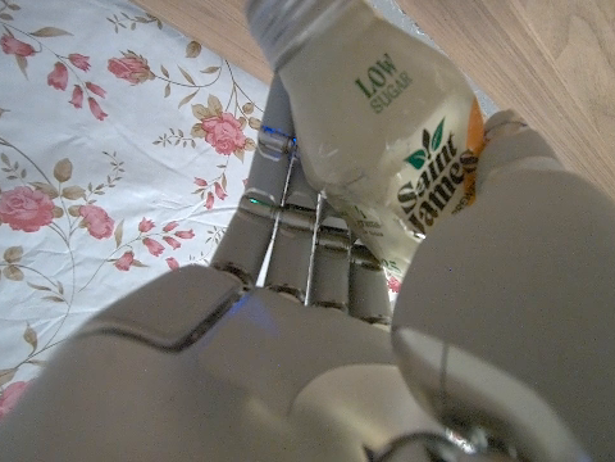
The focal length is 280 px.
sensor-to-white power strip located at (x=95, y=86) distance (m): no white power strip visible
